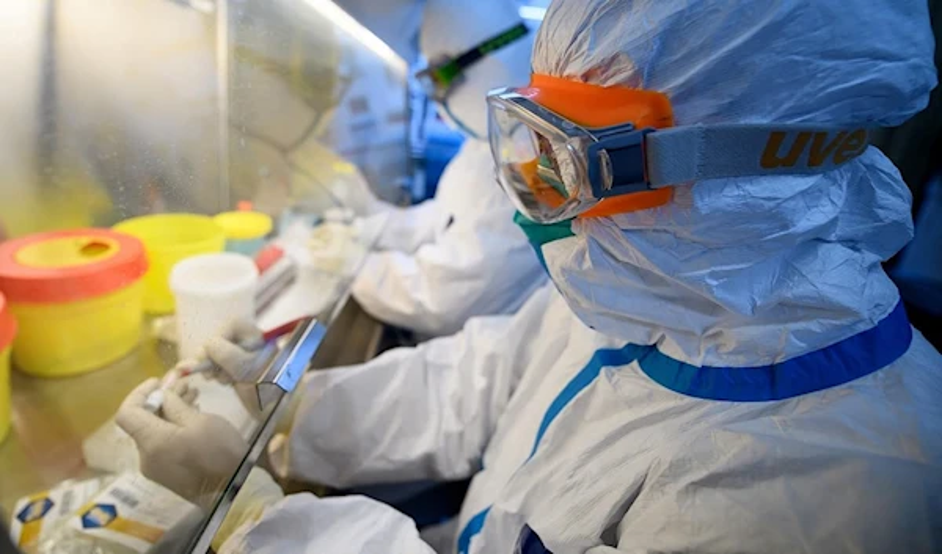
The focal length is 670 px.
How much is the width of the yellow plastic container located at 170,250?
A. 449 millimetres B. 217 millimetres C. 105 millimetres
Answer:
C
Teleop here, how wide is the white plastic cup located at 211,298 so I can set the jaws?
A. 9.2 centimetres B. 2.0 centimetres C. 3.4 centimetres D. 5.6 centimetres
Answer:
A
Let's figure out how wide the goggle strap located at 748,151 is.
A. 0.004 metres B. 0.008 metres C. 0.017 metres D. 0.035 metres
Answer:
D
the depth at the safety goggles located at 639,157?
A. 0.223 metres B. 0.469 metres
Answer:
B
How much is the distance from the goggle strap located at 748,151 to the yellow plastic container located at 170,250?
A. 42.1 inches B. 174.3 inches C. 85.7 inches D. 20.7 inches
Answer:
D
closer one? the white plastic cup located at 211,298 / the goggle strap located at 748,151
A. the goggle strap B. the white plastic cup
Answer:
A
